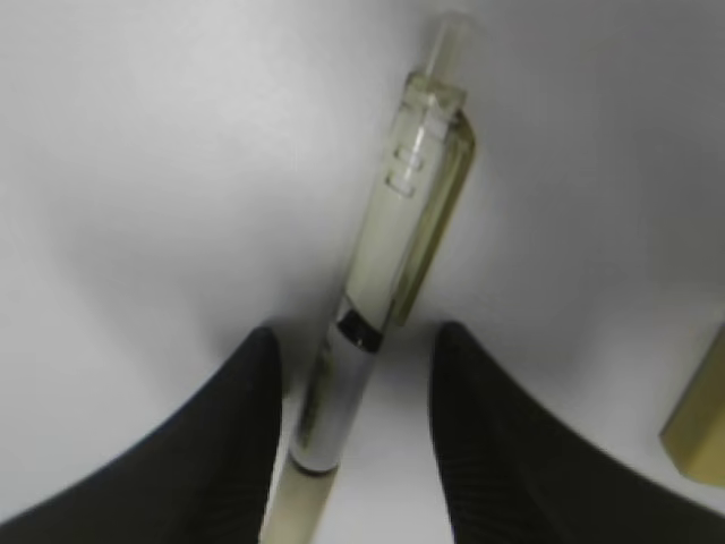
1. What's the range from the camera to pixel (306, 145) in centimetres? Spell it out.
ten centimetres
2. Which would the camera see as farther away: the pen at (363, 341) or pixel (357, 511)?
pixel (357, 511)
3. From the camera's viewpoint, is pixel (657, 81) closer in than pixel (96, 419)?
yes
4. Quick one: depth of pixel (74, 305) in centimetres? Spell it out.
eleven centimetres
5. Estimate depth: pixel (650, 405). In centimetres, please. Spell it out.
twelve centimetres
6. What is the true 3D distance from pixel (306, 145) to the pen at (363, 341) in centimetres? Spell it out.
four centimetres
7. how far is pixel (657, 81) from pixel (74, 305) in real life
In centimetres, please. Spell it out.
twelve centimetres
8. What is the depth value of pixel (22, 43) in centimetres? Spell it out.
nine centimetres
